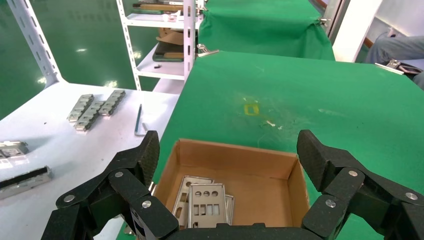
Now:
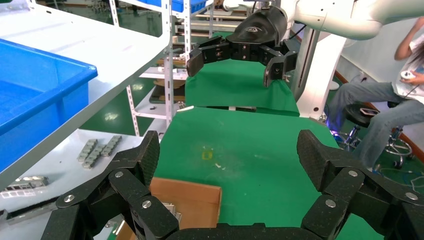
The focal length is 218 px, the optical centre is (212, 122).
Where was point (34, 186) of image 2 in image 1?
[8, 154]
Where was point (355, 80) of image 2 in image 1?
[381, 38]
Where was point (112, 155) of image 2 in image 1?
[114, 116]
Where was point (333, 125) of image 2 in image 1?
hidden
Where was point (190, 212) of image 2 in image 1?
[246, 193]
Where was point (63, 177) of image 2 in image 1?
[49, 142]
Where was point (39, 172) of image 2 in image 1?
[15, 137]
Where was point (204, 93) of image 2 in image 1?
[221, 44]
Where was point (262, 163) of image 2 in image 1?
[333, 120]
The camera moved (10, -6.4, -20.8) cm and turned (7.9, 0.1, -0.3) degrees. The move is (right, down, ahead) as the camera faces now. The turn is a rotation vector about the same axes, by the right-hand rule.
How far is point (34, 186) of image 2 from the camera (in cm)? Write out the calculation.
Same point in image 1: (8, 154)
Lens distortion: small
With the camera's turn undone = (8, 154) rotated by (-7.9, -0.1, 0.3) degrees = (1, 185)
Parallax in x = 1 − 34 = -33 px
Pixels from centre = 1 − 212 = -211 px
Depth = (focal length × move right − pixels from centre × move ahead) ÷ parallax = (218 × 10 − (-211) × (-20.8)) ÷ (-33) = (2180 − 4388.8) ÷ (-33) = -2208.8 ÷ (-33) = 66.9 cm
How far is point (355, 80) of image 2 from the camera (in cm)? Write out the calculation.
Same point in image 1: (381, 38)
Lens distortion: small
With the camera's turn undone = (381, 38) rotated by (-7.9, -0.1, 0.3) degrees = (374, 72)
Parallax in x = 374 − 355 = 19 px
Pixels from centre = 374 − 212 = 162 px
Depth = (focal length × move right − pixels from centre × move ahead) ÷ parallax = (218 × 10 − 162 × (-20.8)) ÷ 19 = (2180 − (-3369.6)) ÷ 19 = 5549.6 ÷ 19 = 292.1 cm
